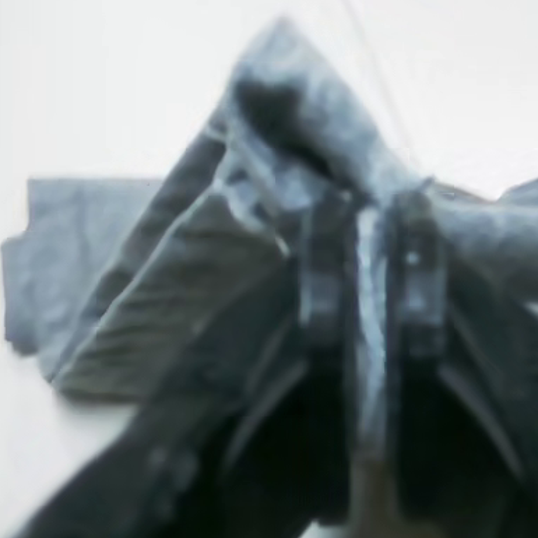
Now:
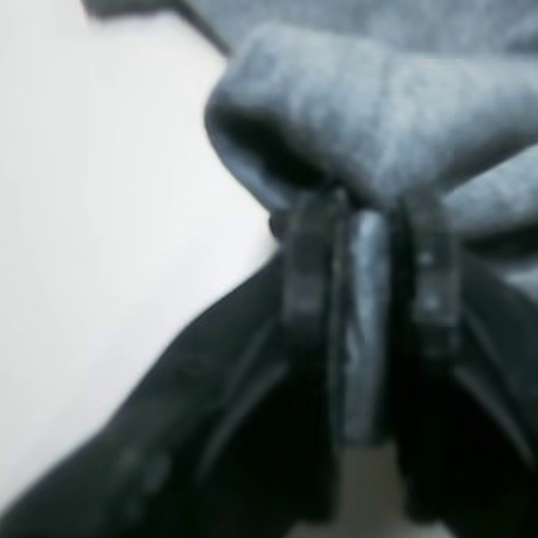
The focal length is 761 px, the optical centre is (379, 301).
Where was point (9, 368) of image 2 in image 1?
out of view
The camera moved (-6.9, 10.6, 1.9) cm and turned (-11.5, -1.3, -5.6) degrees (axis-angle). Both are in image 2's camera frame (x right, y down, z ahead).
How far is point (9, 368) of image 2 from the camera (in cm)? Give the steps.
Same point in image 1: out of view, so can't triangulate
Estimated depth: about 23.5 cm
